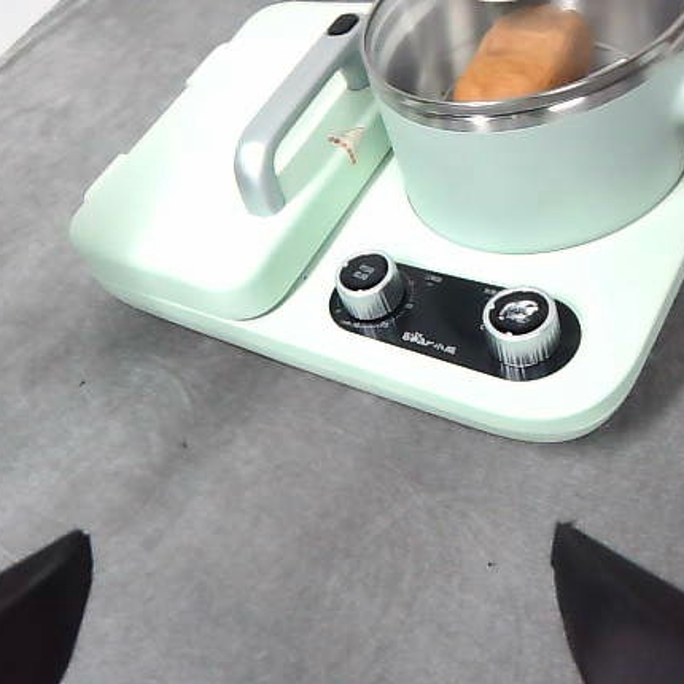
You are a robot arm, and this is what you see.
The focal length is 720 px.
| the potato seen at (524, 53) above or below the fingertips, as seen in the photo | above |
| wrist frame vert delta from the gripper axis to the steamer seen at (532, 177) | up: 4 centimeters |
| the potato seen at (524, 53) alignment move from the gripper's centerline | right: 9 centimeters; up: 9 centimeters |
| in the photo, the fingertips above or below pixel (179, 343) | below |
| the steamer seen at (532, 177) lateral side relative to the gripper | right |
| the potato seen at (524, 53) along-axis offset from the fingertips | 26 centimeters |
